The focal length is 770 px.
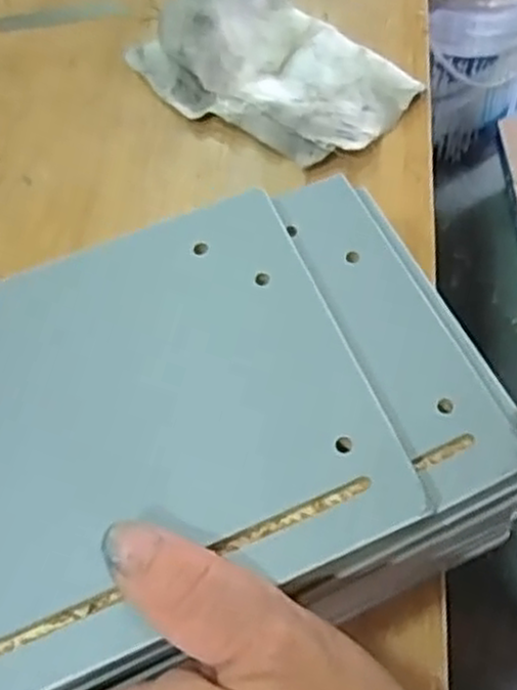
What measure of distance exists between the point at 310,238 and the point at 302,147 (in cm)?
20.3

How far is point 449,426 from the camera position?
0.24m

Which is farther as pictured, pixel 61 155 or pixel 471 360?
pixel 61 155

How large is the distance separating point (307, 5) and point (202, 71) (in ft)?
0.34

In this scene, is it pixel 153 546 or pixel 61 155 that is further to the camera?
pixel 61 155

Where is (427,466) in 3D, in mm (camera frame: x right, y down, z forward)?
(53, 37, 243)

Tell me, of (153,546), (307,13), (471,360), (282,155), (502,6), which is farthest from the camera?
(502,6)

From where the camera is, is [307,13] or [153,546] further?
[307,13]

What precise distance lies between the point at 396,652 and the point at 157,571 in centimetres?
17.6

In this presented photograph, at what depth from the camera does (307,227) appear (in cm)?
28.3

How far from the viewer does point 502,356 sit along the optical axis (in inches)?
48.58

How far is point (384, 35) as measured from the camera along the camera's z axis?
1.712 ft

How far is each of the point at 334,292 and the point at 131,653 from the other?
0.13m

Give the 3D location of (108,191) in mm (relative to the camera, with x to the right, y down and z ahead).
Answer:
(-91, -94, 466)

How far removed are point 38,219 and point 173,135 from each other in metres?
0.10

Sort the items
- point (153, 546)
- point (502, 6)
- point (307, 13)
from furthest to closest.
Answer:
point (502, 6) → point (307, 13) → point (153, 546)

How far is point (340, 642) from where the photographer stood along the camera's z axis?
0.21 metres

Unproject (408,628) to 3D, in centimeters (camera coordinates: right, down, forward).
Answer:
(6.5, 12.0, 34.3)

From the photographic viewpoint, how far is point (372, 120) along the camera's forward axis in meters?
0.47

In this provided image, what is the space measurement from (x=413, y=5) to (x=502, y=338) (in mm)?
809

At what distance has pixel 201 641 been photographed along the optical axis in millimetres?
200

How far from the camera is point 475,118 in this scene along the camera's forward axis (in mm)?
1310

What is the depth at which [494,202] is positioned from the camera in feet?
4.56
